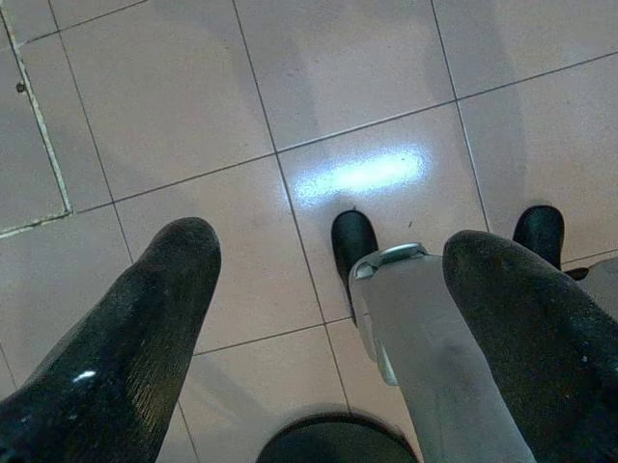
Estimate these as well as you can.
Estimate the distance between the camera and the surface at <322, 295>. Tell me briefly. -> Estimated at 25.3 inches.
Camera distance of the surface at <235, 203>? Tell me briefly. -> Estimated at 25.2 inches.
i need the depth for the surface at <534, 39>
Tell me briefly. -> 22.5 inches or so.
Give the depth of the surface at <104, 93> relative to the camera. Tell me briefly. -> About 24.7 inches from the camera.
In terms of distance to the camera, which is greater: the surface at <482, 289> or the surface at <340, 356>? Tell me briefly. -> The surface at <340, 356>, I'd say.
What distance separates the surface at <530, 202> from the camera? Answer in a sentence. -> It's 23.9 inches away.
